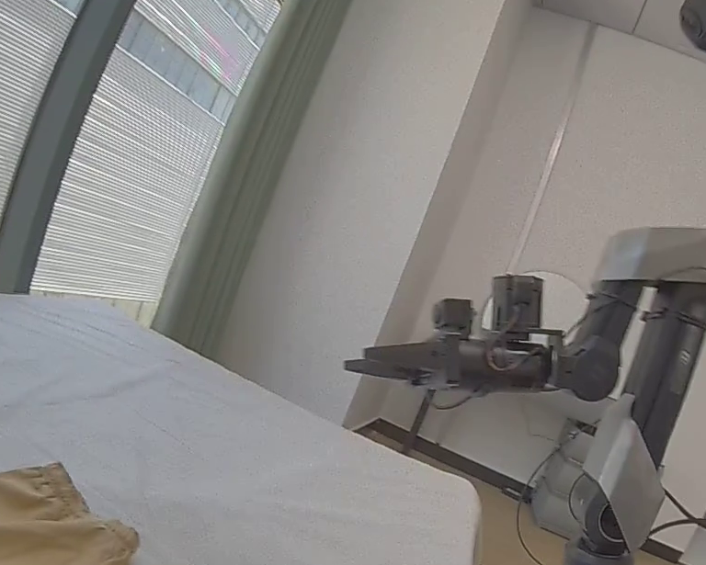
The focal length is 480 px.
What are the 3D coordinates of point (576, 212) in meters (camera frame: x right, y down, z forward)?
(1.262, -0.413, 2.564)

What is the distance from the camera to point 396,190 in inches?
84.46

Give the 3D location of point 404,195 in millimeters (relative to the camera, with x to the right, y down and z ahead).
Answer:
(234, -394, 2132)

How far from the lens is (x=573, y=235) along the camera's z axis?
2558 mm

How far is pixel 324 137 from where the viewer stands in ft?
7.518

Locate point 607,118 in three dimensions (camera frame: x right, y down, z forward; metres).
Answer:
(1.468, -0.972, 2.543)

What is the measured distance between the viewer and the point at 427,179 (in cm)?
211.7

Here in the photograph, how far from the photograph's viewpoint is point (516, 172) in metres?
2.661

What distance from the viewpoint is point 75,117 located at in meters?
1.272

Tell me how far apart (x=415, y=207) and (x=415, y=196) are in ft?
0.168

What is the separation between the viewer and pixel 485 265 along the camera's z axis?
2.686 m

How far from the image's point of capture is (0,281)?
125.1 cm

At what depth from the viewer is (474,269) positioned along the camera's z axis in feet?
8.821
